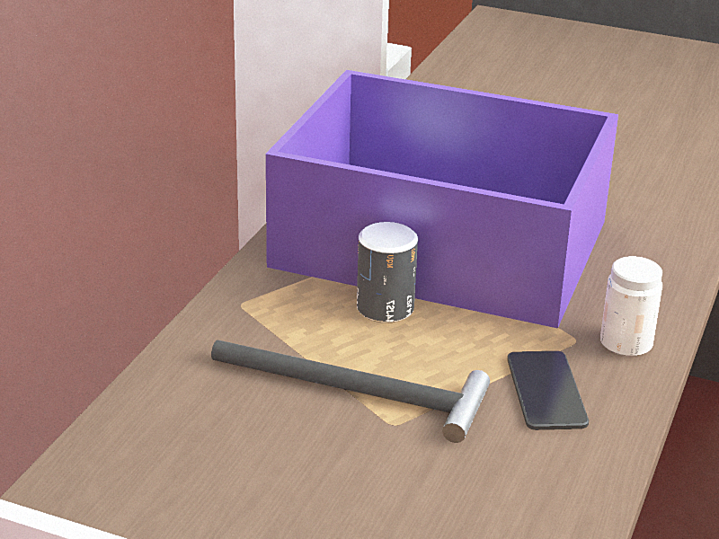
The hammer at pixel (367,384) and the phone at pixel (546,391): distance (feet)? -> About 0.7 feet
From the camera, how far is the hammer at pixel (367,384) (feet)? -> About 5.3 feet
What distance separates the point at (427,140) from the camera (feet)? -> About 6.7 feet
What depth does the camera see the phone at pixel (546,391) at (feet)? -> About 5.4 feet
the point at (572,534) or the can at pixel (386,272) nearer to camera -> The point at (572,534)
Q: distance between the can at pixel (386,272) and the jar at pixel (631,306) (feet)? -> About 1.0 feet
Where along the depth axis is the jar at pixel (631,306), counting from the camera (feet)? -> About 5.5 feet
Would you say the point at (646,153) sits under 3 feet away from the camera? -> No
